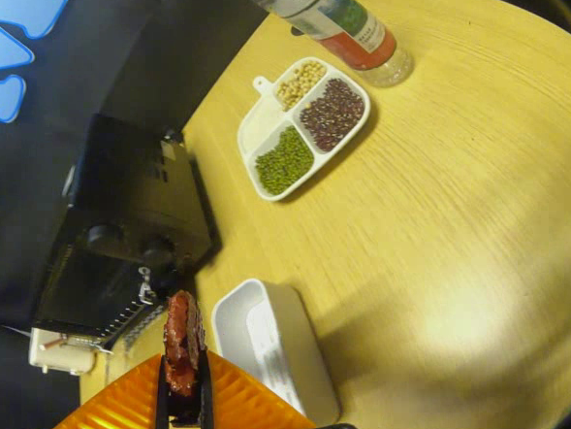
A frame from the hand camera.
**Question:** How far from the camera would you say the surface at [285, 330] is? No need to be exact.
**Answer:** 212 millimeters

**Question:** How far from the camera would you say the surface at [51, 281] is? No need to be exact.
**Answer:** 315 millimeters

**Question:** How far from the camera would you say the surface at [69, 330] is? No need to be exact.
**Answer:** 388 millimeters

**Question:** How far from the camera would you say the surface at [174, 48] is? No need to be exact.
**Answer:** 446 millimeters

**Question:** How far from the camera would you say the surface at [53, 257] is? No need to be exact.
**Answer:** 280 millimeters

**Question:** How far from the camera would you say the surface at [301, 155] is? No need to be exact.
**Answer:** 298 millimeters

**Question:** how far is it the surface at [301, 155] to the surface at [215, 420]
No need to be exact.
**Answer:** 262 millimeters

